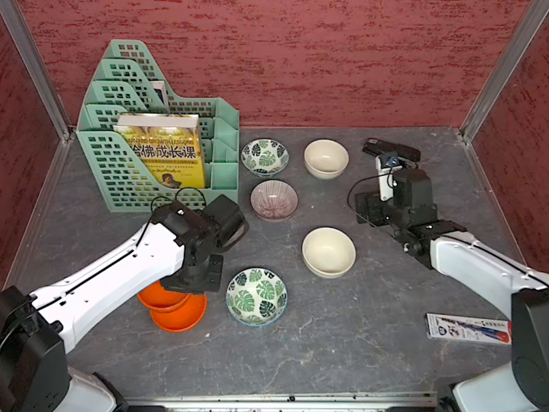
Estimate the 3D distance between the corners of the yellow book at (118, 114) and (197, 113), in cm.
16.7
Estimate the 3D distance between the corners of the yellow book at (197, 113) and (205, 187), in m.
0.201
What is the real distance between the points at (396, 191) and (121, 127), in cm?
54.4
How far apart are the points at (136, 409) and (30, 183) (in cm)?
62.8
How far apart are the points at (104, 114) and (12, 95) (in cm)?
27.0
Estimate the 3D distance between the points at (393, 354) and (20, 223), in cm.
90.7
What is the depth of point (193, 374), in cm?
81.5
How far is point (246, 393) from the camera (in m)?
0.795
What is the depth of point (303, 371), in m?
0.821
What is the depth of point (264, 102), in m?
1.199
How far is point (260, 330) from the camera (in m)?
0.870
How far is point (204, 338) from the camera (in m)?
0.859
